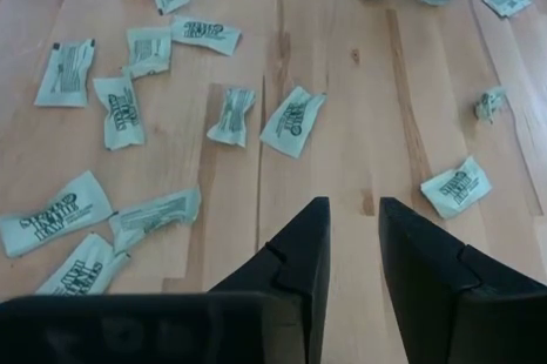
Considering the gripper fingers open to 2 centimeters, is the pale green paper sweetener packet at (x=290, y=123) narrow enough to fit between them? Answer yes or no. no
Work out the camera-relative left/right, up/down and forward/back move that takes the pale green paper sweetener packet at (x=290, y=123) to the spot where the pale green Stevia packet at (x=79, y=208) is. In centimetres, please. 13.5 centimeters to the left / 6.0 centimeters down / 5.4 centimeters back
